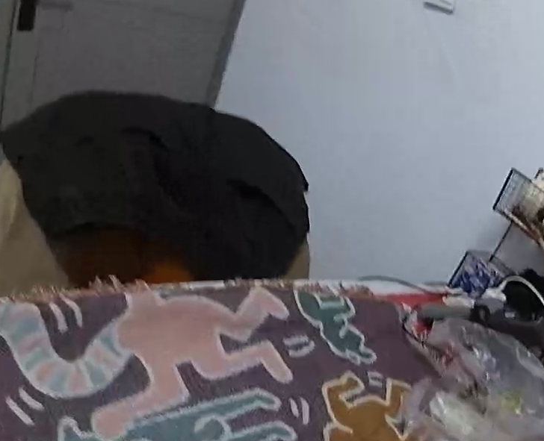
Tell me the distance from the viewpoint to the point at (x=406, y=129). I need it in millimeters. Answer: 1167 millimeters.
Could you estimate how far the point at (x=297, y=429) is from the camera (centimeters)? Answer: Depth: 41 centimeters.
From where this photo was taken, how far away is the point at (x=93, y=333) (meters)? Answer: It's roughly 0.41 meters from the lens.
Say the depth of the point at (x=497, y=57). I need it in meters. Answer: Maybe 0.95 meters.
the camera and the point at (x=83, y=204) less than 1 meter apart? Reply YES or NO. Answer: YES.
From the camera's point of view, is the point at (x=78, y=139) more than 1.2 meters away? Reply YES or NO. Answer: NO.
